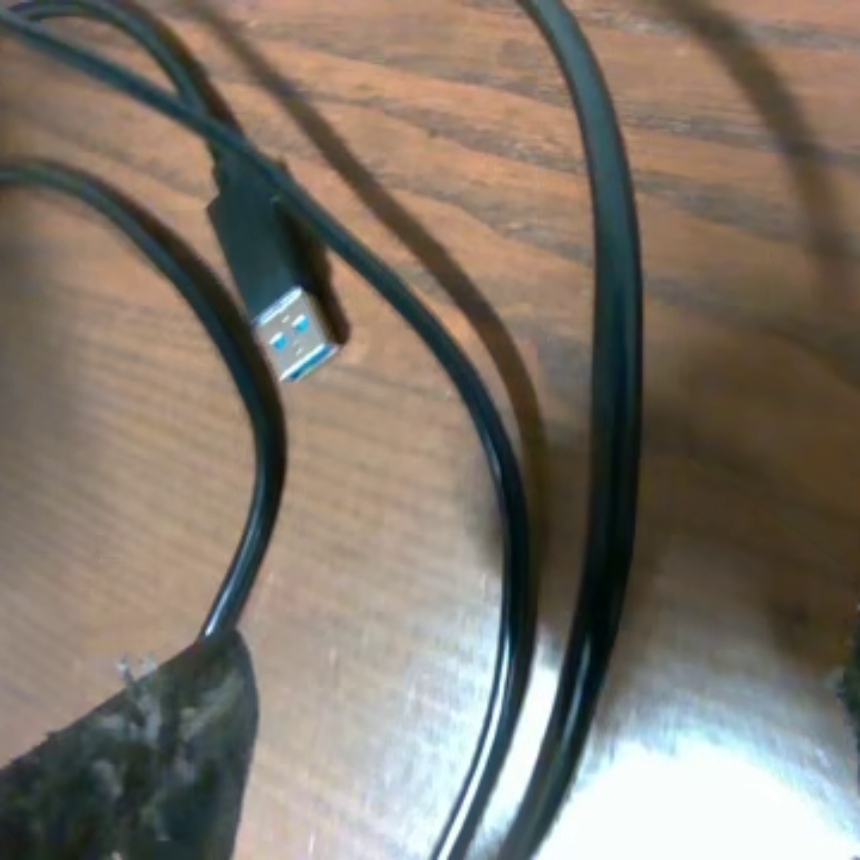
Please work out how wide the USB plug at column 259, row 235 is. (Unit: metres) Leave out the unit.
0.015
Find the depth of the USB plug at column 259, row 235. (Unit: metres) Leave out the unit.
0.150
